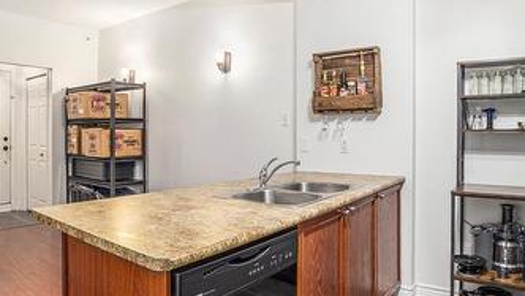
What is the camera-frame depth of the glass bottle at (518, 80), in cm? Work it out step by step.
Edge pixels: (518, 67), (518, 93)
Real size across the line of sight ≈ 16.5 cm
Apparent size = 93 − 67 = 26 px
Focal length ≈ 390 px
Distance from the camera = focal length × real size / apparent size = 390 × 16.5 / 26 = 247.5 cm
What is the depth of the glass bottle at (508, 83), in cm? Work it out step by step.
Edge pixels: (508, 69), (508, 93)
Real size across the line of sight ≈ 15.5 cm
Apparent size = 93 − 69 = 24 px
Distance from the camera = focal length × real size / apparent size = 390 × 15.5 / 24 = 251.9 cm
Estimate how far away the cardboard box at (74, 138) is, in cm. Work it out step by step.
Edge pixels: (73, 124), (73, 154)
Real size across the line of sight ≈ 38.1 cm
Apparent size = 154 − 124 = 30 px
Distance from the camera = focal length × real size / apparent size = 390 × 38.1 / 30 = 495.3 cm
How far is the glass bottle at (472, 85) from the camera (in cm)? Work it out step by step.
Edge pixels: (471, 72), (471, 95)
Real size across the line of sight ≈ 16.1 cm
Apparent size = 95 − 72 = 23 px
Distance from the camera = focal length × real size / apparent size = 390 × 16.1 / 23 = 273.0 cm
